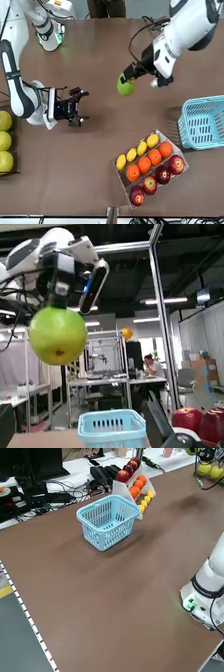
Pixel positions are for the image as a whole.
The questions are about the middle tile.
Question: How far is the apple at [58, 335] from the end of the gripper fingers? [centimeters]
Answer: ~18.1 centimeters

